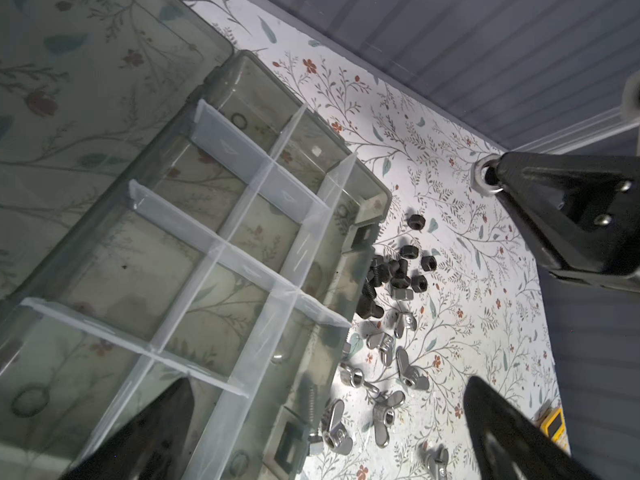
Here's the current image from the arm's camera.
Along the gripper's axis, how far is the silver screw at (602,220) ahead of the jaws (centimetres)?

Close to 8.5 cm.

In this wrist-cam shot, is the silver screw at (602,220) right of the fingers?

yes

Would you say the end effector should go up or down, in its camera view, to point directly at the silver screw at (602,220)?

Needs to go up.

